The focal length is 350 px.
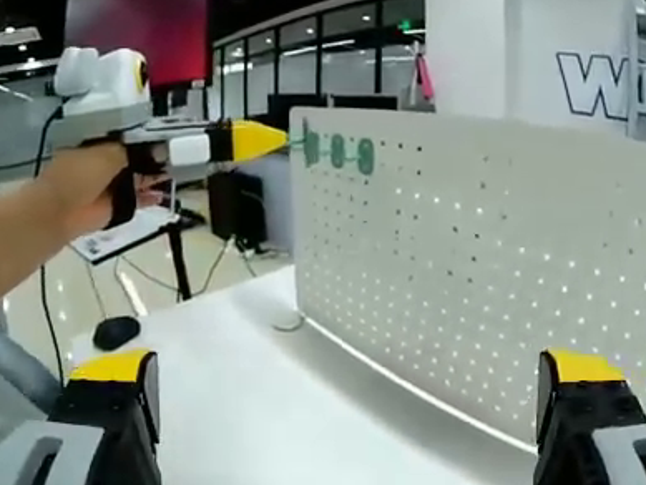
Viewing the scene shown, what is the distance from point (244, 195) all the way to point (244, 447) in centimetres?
245.7

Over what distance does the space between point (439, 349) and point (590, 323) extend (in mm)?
193

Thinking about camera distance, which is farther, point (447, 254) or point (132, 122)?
point (447, 254)

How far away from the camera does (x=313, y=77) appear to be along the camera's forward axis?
449.3cm

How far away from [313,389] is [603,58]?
266.4cm

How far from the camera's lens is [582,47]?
168.6 centimetres

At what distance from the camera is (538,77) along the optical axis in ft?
6.662

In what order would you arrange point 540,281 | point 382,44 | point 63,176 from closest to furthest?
1. point 63,176
2. point 540,281
3. point 382,44

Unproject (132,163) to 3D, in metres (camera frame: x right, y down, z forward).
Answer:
(-0.146, -0.055, 0.233)

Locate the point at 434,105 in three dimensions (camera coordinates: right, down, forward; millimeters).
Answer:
(881, -1075, 2530)

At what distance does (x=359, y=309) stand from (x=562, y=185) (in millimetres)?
332

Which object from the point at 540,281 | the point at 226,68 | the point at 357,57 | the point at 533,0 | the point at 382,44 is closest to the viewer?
the point at 540,281

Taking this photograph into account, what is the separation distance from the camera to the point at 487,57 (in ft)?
6.803

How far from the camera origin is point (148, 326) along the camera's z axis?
592mm

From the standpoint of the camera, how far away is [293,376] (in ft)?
1.650

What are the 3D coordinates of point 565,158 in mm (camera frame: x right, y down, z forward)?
(201, -64, 235)

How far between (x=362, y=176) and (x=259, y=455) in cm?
37.1

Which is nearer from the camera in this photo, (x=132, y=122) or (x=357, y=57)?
(x=132, y=122)

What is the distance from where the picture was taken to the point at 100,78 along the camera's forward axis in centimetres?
19.9

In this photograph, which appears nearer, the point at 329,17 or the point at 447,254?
the point at 447,254

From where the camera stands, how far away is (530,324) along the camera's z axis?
30.0 centimetres

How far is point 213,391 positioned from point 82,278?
8.498 feet

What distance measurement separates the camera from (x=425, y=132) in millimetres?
338
